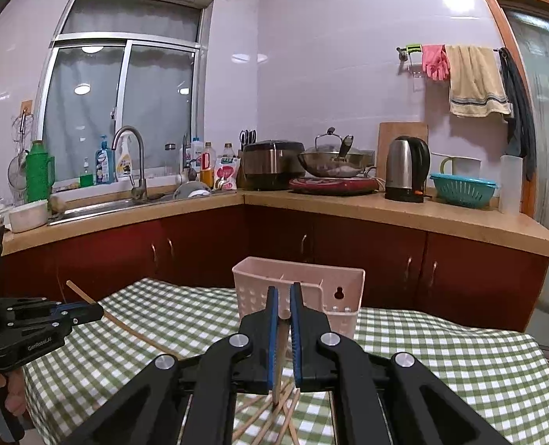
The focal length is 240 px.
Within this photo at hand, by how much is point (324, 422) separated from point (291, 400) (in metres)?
0.06

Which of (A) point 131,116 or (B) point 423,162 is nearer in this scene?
(B) point 423,162

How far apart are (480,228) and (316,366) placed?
0.56 meters

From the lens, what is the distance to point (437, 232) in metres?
0.48

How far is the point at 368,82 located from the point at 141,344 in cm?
140.5

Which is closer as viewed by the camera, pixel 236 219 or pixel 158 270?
pixel 158 270

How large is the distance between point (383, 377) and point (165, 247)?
0.83m

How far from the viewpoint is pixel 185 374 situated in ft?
0.21

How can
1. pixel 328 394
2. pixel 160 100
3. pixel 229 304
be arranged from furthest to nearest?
pixel 160 100 → pixel 229 304 → pixel 328 394

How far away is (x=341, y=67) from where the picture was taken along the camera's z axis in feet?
3.70

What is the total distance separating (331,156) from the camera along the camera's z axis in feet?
2.84

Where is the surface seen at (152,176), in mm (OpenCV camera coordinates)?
(-741, -285, 1301)

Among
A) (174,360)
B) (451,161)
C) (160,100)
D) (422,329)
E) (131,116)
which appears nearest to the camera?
(174,360)

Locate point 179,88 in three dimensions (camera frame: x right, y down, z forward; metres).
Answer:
(-0.678, -0.959, 1.420)

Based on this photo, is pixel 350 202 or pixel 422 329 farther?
pixel 350 202

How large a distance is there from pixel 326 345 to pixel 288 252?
80.3cm

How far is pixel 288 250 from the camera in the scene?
87.1 cm

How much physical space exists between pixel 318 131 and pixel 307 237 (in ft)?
2.65

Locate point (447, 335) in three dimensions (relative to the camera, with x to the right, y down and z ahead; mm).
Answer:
(320, 208, 321)

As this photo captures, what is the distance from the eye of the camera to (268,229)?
931 millimetres

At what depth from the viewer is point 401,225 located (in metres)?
0.55

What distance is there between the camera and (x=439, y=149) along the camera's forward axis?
87.2 centimetres

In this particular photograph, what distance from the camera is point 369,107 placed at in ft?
3.55
